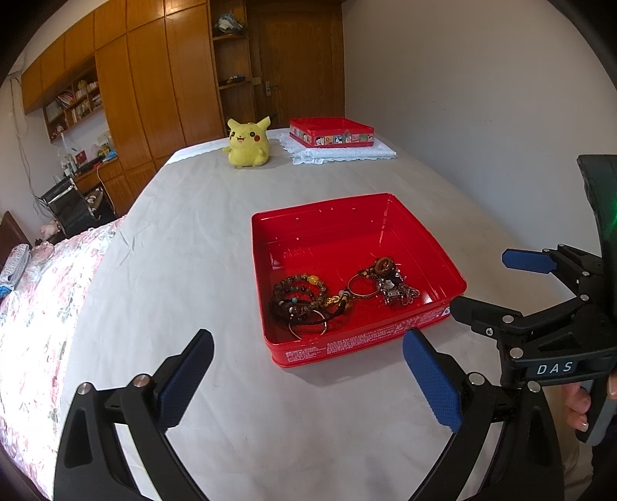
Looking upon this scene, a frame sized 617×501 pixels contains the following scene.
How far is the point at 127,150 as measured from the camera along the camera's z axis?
1535mm

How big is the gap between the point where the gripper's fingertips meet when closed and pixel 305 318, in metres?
0.17

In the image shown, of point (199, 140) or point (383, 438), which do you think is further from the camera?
point (199, 140)

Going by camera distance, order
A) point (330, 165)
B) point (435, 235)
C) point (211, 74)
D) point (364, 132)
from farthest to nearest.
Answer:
point (211, 74) > point (364, 132) > point (330, 165) > point (435, 235)

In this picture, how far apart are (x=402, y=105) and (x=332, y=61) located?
1279mm

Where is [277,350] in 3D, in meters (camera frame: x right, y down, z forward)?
(-0.031, 0.086, 0.218)

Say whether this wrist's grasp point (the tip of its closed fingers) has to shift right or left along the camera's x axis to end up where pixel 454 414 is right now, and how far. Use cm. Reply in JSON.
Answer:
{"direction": "right", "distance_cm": 4.6}

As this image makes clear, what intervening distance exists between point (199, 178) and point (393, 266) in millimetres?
616

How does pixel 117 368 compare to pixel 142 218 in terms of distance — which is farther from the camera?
pixel 142 218

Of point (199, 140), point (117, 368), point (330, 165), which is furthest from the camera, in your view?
point (199, 140)

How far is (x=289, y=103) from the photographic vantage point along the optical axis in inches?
85.85

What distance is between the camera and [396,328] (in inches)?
9.82

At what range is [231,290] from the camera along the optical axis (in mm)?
339

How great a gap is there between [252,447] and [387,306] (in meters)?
0.25

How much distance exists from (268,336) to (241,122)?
2338mm

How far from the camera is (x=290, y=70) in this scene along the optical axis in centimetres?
190.2

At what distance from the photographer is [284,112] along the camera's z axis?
2.24 meters

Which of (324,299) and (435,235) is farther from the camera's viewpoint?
(435,235)

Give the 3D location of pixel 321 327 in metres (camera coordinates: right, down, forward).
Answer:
(0.016, 0.083, 0.294)

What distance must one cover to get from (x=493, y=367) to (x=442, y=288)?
0.14 metres

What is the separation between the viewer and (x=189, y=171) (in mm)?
705

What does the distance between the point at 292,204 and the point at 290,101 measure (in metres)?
2.35

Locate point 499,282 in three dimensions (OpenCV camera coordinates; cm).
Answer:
(34.1, 3.5, 32.0)

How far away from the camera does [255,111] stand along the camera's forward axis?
193.4 cm

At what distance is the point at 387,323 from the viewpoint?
22.9 centimetres

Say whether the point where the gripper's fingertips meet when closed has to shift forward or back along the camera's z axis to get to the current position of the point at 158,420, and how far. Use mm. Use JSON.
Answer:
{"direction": "back", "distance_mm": 80}

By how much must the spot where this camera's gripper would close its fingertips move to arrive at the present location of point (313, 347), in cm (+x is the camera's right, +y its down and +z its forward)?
(0.5, 5.1, 9.7)
